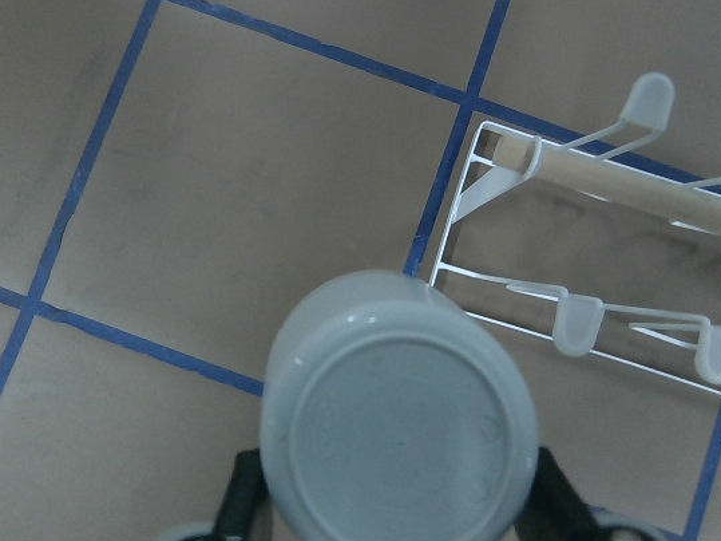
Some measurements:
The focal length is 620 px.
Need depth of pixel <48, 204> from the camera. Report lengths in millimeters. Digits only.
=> 428
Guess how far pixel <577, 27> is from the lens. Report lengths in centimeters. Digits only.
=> 44.8
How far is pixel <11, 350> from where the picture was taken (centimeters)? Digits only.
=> 42.2
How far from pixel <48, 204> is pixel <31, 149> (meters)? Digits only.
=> 0.041
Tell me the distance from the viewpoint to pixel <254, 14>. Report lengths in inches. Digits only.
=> 17.3
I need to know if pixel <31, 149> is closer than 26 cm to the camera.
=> No
